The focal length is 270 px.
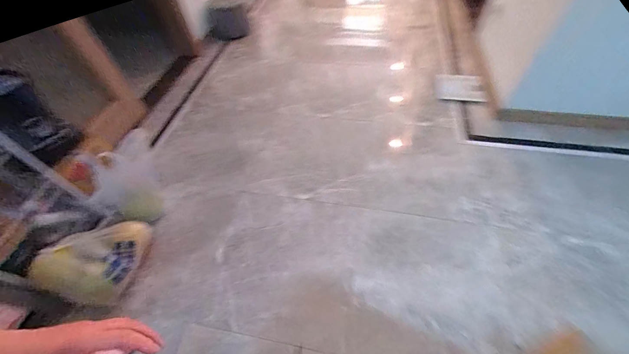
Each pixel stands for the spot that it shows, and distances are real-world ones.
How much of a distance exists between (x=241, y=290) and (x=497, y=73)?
190.2 centimetres

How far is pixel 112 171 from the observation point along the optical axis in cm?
108.8

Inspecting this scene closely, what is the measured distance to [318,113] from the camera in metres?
1.664

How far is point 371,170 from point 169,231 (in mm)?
1013

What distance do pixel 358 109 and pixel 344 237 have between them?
85.0 cm

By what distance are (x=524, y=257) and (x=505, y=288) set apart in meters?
0.160

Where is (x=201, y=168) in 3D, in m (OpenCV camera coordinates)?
(-0.598, -0.042, 1.405)

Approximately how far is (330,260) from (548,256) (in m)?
0.856

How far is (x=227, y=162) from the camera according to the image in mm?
1438

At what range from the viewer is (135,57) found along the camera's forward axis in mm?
1595

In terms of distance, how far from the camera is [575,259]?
1.021 m

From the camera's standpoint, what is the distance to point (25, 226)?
0.975 m

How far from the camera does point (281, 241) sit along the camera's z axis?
1159 millimetres

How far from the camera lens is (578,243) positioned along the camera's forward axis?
1077mm

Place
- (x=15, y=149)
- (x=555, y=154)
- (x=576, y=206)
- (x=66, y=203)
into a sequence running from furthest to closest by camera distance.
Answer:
(x=555, y=154) → (x=576, y=206) → (x=66, y=203) → (x=15, y=149)

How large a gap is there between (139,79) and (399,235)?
1.778m

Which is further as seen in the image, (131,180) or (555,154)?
(555,154)

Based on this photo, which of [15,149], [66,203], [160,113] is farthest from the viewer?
[160,113]

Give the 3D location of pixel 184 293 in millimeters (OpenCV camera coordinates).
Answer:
(-519, 462, 1061)

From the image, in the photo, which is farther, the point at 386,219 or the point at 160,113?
the point at 160,113

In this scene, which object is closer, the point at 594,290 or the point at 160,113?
the point at 594,290

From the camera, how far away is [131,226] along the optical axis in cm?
110.3

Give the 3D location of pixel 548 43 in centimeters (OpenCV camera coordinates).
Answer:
(121.8, -69.6, 139.0)
